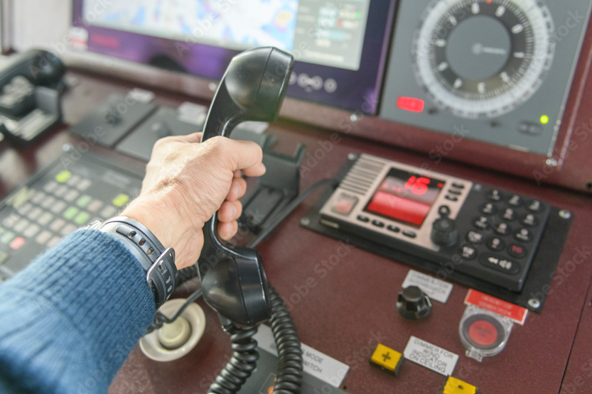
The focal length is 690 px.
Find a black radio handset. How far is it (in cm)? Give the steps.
Location: (224, 113)
Endpoints: (229, 317), (252, 49)
Span in the image = √((252 − 229)² + (317 − 49)²) = 269 px
Physical span ≈ 21.8 cm
Depth = focal length × physical span / span in the image = 690 × 21.8 / 269 = 55.9 cm
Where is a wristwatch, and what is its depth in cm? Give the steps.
Location: (143, 253)
Endpoints: (112, 218), (175, 287)
Span in the image = √((175 − 112)² + (287 − 218)²) = 93 px
Physical span ≈ 6.9 cm
Depth = focal length × physical span / span in the image = 690 × 6.9 / 93 = 51.2 cm
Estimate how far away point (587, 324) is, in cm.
53.6
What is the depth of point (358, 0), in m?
0.722
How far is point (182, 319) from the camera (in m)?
0.575
